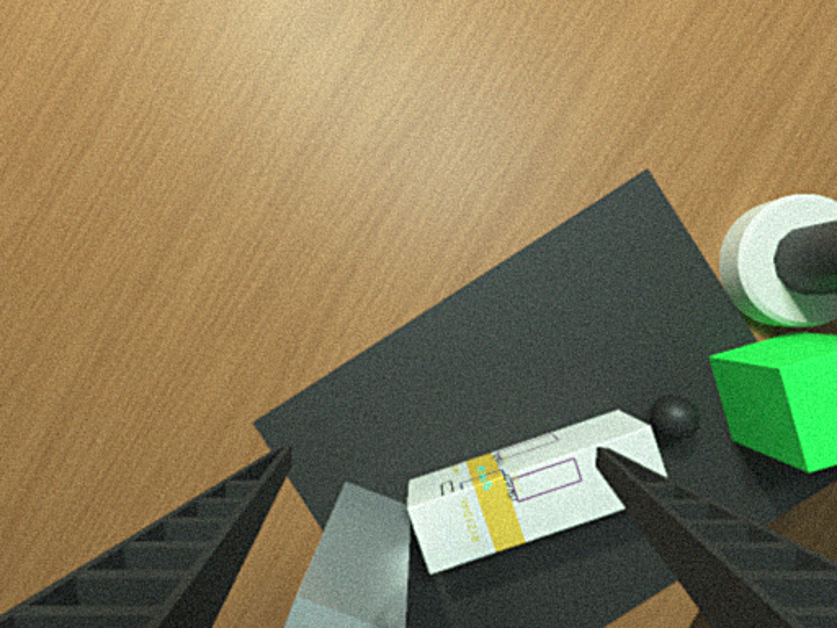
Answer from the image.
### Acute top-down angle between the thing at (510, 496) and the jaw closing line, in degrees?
19 degrees

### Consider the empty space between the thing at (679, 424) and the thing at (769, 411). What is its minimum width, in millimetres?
28 millimeters

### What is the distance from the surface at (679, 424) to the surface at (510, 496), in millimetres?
122 millimeters

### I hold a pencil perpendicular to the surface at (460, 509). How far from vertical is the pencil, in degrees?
0 degrees

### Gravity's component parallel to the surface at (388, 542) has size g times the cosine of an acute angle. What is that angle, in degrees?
0 degrees

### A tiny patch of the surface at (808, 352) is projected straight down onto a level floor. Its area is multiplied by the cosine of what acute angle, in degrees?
88 degrees

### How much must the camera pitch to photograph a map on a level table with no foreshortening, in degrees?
1 degree

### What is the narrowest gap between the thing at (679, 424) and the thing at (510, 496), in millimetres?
15 millimeters

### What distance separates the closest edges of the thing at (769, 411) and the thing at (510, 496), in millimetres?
71 millimeters

